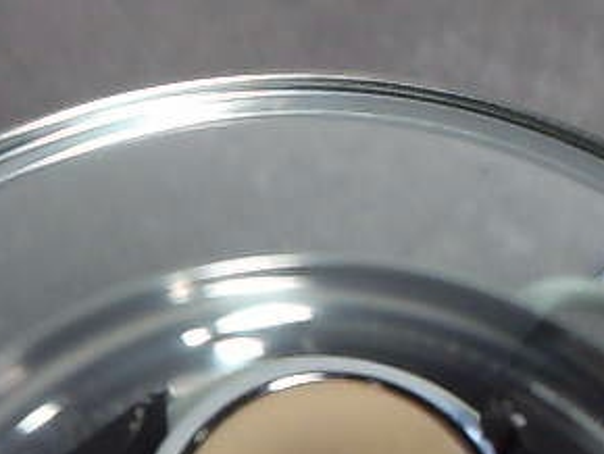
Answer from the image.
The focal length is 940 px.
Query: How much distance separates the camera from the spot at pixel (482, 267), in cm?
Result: Roughly 18.1cm.
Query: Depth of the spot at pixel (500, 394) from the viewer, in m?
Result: It's about 0.171m away.
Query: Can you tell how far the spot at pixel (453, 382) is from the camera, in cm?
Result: I'd say 17.3cm.
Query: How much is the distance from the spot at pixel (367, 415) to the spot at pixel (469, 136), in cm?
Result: That's roughly 9.6cm.
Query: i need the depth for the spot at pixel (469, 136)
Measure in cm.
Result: 18.8cm or so.
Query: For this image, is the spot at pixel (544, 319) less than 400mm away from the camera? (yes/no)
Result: Yes
